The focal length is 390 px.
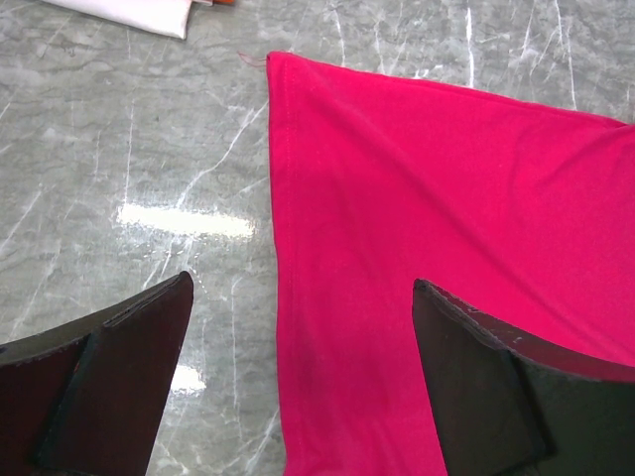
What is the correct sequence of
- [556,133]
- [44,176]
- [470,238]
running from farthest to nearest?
[556,133] → [470,238] → [44,176]

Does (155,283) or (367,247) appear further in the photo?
(367,247)

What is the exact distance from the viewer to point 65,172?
287 mm

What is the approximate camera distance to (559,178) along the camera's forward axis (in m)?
0.359

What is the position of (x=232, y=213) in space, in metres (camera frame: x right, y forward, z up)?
(-0.066, 0.307, 0.021)

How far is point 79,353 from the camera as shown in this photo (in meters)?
0.081

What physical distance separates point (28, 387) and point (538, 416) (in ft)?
0.286

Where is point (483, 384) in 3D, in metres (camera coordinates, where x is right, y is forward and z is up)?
(0.037, 0.086, -0.032)

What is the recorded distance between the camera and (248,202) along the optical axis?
12.19 inches

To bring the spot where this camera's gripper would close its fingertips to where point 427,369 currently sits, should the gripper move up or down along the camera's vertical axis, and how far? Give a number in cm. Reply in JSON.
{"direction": "down", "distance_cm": 2.6}

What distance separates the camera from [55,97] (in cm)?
28.9

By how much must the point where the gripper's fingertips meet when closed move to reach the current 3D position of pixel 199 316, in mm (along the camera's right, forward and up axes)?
(-83, 147, -41)

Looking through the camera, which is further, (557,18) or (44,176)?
(557,18)

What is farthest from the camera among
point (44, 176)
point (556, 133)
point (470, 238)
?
point (556, 133)

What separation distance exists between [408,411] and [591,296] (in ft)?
0.673

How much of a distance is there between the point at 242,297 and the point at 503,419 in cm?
24.6

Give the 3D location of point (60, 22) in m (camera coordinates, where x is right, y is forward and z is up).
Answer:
(-0.195, 0.293, 0.166)

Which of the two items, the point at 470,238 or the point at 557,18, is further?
the point at 557,18

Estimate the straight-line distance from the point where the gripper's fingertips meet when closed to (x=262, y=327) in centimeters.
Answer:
16.7

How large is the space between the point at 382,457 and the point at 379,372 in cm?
6.7

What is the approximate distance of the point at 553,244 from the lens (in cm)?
35.3

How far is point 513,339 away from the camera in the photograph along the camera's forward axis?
0.287 ft

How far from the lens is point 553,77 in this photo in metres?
0.371

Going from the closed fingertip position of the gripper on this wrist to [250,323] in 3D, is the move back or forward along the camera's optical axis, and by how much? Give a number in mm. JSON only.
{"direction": "forward", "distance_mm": 153}

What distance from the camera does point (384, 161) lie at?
1.078 ft

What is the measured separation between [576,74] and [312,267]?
0.324 meters

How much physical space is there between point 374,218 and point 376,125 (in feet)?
0.262
